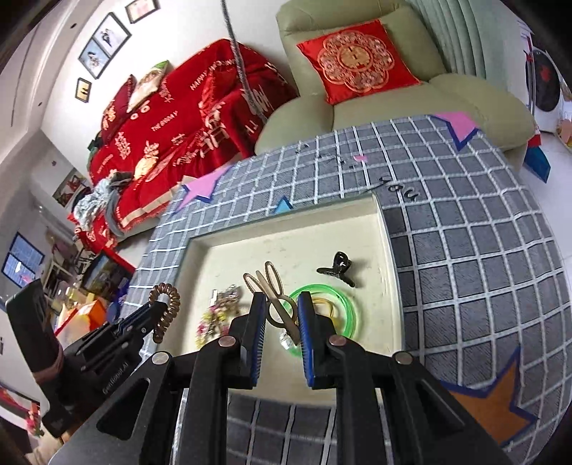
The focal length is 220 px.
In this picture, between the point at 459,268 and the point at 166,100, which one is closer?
the point at 459,268

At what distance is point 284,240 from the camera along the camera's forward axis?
288 mm

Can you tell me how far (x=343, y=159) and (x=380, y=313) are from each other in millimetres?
251

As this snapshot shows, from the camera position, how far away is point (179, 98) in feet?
3.93

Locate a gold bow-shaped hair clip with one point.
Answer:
[272,286]

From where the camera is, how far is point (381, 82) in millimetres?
603

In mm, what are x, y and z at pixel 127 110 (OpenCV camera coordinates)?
(-1279, -1117, 1245)

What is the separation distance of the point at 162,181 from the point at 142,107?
873mm

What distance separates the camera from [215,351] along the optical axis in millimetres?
71

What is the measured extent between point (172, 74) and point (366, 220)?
67.21 inches

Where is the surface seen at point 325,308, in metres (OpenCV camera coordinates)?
(0.045, 0.064, 0.211)

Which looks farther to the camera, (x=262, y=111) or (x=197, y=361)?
(x=262, y=111)

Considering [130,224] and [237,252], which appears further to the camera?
[130,224]

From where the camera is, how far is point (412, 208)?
0.23 meters

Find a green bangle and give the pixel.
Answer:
(343, 297)

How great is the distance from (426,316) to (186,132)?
1.69m

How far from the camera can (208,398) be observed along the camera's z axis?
1.90 inches

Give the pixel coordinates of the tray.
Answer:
(387,251)

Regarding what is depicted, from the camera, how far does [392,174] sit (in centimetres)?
27.0

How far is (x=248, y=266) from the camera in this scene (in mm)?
291
